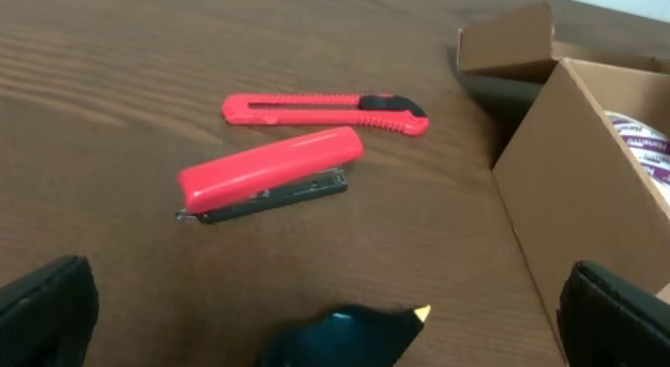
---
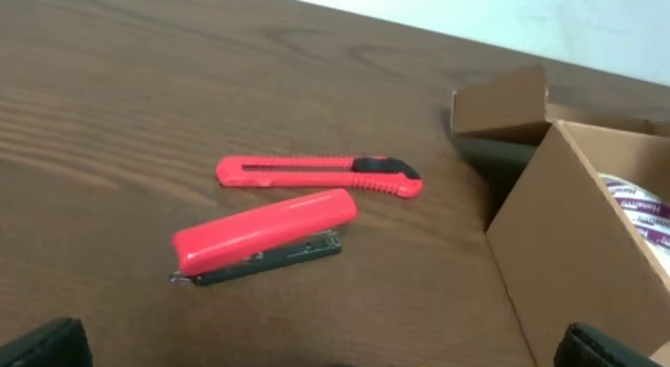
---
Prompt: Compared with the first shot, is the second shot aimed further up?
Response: yes

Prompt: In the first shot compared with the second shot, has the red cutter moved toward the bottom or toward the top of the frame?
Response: toward the top

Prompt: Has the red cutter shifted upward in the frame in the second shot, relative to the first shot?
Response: no

